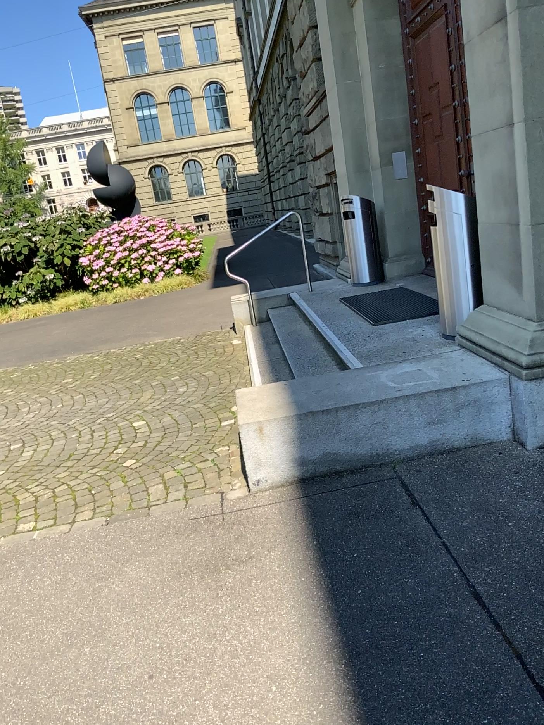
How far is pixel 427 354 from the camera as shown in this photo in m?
3.97

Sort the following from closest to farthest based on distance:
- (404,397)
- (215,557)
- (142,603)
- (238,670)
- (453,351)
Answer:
1. (238,670)
2. (142,603)
3. (215,557)
4. (404,397)
5. (453,351)

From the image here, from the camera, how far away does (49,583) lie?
2825 millimetres

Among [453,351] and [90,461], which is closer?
[453,351]

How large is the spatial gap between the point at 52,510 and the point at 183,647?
163 cm

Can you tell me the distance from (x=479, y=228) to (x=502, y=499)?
1.68 m

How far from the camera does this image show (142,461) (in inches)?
164

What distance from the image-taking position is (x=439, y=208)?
4.00 m

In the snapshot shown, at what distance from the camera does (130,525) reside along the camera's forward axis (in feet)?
10.6

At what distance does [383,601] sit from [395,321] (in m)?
2.90

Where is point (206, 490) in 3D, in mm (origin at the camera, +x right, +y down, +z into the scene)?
(-389, 759, 3703)

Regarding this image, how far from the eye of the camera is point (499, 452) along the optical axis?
331 cm

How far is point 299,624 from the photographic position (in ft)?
7.56

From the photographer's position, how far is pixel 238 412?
3455mm

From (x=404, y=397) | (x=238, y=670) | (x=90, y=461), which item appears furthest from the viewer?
(x=90, y=461)

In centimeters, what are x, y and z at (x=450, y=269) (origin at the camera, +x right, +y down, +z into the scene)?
(116, -61, 405)

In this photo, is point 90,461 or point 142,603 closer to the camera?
point 142,603

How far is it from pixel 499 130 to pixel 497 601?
7.73ft

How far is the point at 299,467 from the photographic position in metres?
3.36

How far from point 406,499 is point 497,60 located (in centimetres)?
231

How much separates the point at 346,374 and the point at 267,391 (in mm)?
496

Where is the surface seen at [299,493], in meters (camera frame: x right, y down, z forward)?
(0.14, 0.69, 3.28)
